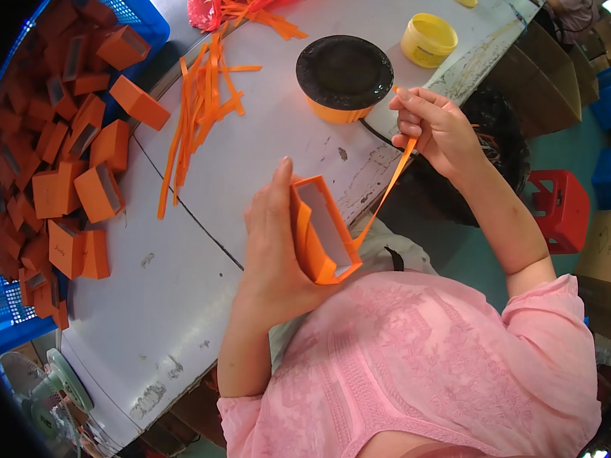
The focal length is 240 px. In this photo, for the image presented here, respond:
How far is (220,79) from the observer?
0.307 metres

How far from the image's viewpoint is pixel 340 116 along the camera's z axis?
29.8 centimetres

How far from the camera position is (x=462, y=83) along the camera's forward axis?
28.4cm

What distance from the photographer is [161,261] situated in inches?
12.87

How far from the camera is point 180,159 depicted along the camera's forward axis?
1.038ft

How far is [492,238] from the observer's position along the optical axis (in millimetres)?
236

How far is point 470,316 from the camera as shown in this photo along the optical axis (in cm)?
19.1

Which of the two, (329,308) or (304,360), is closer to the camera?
(304,360)

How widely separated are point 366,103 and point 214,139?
0.728 feet

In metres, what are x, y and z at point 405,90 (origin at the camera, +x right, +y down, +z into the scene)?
(0.107, -0.155, 0.211)

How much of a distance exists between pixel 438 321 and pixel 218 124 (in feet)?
1.268

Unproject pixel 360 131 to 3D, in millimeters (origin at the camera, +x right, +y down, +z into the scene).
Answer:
(74, -135, 300)

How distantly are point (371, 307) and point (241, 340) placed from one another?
0.166 m

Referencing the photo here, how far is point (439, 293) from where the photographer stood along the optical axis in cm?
24.1

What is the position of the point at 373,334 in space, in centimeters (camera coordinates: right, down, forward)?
(7.1, 11.4, 22.6)

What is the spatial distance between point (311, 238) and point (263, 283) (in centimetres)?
5.7

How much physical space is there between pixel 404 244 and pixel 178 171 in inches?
16.82

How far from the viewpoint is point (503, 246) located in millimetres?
226

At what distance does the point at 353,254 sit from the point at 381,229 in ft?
1.298
